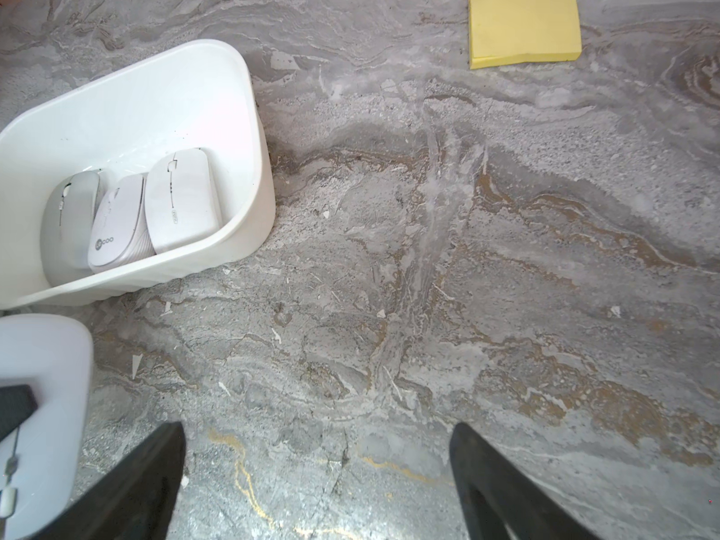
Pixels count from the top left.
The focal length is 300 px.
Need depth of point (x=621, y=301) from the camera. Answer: 220 millimetres.
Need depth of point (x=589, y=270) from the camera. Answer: 226 millimetres.
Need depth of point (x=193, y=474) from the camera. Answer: 208 millimetres.
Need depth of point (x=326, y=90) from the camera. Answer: 279 millimetres.
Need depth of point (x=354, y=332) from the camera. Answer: 225 millimetres.
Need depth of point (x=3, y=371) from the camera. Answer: 130 millimetres.
